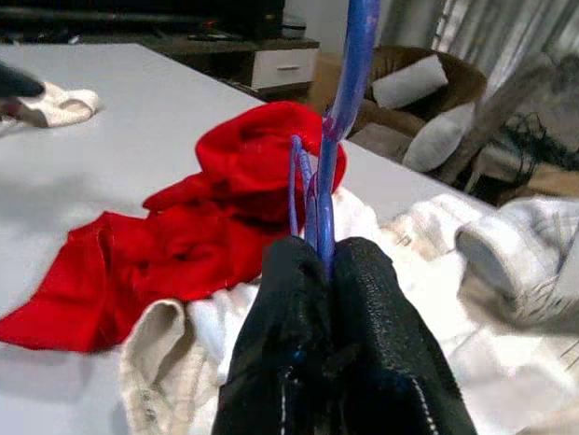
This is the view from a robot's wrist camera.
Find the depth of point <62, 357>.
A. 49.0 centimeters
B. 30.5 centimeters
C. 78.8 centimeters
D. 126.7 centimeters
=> B
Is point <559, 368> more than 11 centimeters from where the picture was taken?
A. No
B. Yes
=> B
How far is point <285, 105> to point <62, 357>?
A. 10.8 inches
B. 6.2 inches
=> A
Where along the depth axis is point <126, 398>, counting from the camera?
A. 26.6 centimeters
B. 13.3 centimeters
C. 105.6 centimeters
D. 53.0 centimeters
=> A
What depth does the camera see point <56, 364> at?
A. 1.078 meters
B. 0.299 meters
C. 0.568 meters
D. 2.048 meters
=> B
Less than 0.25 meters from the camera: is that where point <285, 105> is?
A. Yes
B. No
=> B
